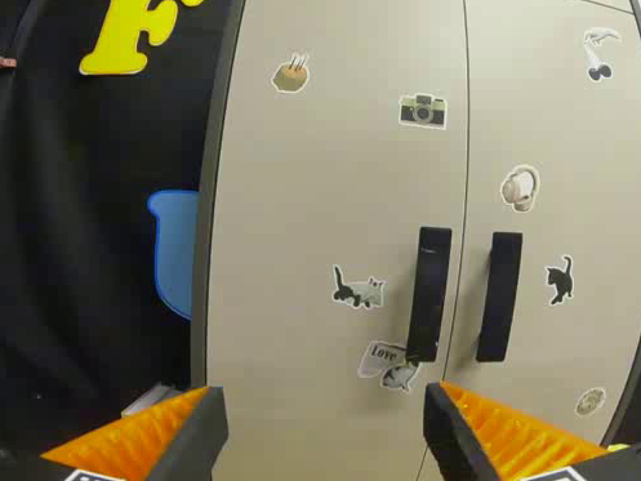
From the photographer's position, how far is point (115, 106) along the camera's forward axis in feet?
2.58

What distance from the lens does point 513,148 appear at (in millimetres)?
377

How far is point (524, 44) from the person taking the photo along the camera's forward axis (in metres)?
0.37

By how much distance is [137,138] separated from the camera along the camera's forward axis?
2.613 feet

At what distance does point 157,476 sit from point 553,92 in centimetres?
47.8

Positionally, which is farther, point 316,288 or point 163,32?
point 163,32

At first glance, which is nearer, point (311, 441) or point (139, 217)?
point (311, 441)

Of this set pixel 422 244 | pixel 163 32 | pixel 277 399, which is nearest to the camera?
pixel 422 244

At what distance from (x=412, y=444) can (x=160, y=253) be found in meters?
0.64

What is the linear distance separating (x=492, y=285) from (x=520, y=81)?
24.4 centimetres

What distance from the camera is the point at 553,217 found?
14.81 inches

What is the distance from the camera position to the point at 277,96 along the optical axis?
39.6cm

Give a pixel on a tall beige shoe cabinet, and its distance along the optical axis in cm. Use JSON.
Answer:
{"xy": [430, 218], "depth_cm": 39.2}

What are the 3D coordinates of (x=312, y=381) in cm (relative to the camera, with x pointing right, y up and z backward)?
(-0.8, -17.0, -41.6)

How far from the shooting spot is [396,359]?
15.99 inches

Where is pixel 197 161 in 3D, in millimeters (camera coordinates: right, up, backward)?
(-253, 180, -808)

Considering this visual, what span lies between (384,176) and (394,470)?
0.39 m

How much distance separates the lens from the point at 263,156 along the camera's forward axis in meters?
0.40
